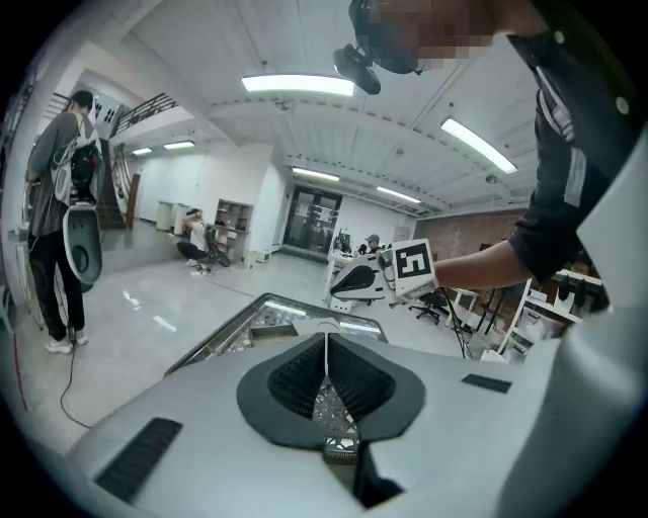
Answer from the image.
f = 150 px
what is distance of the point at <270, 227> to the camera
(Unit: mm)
About 4109 mm.
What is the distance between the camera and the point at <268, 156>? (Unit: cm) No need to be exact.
About 291 cm.
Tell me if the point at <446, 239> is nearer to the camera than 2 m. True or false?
False.
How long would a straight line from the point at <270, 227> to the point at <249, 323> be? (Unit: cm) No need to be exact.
About 395 cm.
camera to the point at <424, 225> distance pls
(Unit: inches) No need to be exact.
About 181 in.
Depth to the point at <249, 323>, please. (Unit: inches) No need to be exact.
About 20 in.
